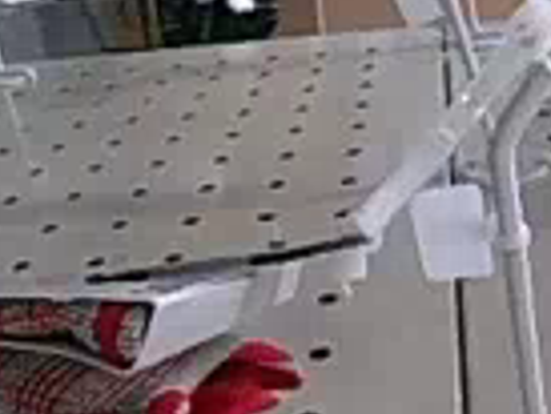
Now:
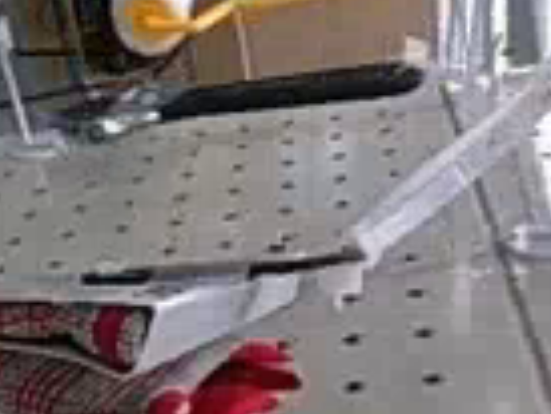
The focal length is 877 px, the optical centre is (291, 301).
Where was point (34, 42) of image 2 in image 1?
[117, 35]
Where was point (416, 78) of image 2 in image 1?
out of view
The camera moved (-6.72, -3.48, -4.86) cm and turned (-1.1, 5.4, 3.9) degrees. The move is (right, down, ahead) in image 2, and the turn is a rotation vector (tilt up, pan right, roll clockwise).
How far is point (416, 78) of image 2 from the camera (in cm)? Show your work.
Same point in image 1: out of view, so can't triangulate
Depth by eye: about 34.5 cm
